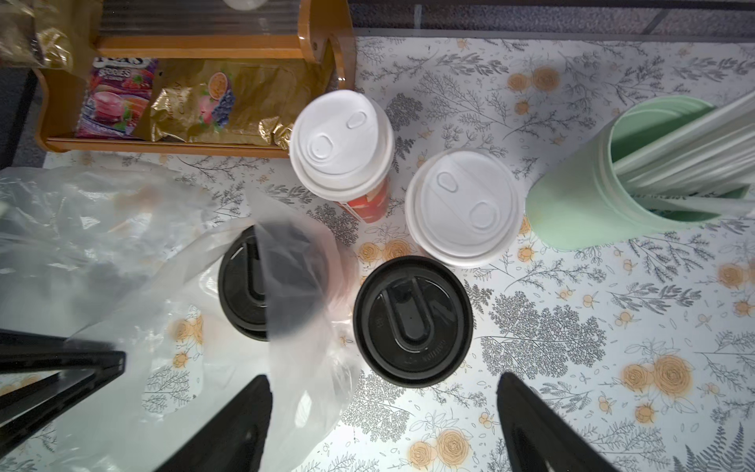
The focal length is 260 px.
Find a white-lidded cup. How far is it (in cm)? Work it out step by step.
Pixel: (465, 195)
Opposite edges: (413, 177), (515, 237)
Apparent span = √((515 - 413)² + (237 - 177)²) = 118 px
True span ≈ 8.9 cm
Depth = focal length · true span / apparent span = 260 · 8.9 / 118 = 19.6 cm
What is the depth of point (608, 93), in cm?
38.8
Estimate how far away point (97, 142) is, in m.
0.416
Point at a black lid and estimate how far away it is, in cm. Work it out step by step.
Pixel: (413, 308)
Opposite edges: (354, 321), (472, 321)
Apparent span = 472 - 354 = 118 px
True span ≈ 8.7 cm
Depth = focal length · true span / apparent span = 260 · 8.7 / 118 = 19.2 cm
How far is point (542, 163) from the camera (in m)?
0.380
